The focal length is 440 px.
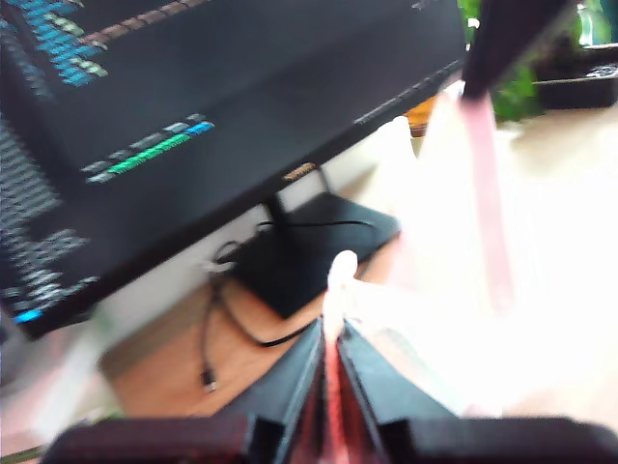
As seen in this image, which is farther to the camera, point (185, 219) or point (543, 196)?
point (543, 196)

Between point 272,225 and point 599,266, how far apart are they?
1.157ft

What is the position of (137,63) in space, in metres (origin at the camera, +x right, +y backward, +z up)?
(-0.141, -0.349, 0.138)

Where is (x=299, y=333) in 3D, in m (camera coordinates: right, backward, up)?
(-0.015, -0.420, -0.093)

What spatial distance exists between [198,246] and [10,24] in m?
0.294

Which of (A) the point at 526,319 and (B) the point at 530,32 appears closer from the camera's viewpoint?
(B) the point at 530,32

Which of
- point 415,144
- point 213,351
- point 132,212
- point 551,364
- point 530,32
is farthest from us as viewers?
point 415,144

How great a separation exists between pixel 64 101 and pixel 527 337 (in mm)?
390

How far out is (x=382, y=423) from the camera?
0.243 feet

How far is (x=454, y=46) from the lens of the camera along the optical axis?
21.02 inches

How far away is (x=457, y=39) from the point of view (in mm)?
534

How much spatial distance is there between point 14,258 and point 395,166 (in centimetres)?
49.6

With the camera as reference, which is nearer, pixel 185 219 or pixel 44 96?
pixel 44 96

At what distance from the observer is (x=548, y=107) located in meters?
0.638

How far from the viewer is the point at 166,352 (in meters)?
0.467

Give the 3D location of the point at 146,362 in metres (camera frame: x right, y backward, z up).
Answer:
(-0.179, -0.463, -0.132)

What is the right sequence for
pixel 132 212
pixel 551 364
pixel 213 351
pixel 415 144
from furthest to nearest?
pixel 415 144, pixel 213 351, pixel 132 212, pixel 551 364

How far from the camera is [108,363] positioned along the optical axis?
48.6 cm

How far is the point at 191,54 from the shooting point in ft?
1.211

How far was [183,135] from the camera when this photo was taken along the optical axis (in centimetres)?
38.0

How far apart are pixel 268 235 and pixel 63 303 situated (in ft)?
0.908

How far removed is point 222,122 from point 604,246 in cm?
35.5

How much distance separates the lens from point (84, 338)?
0.428 m
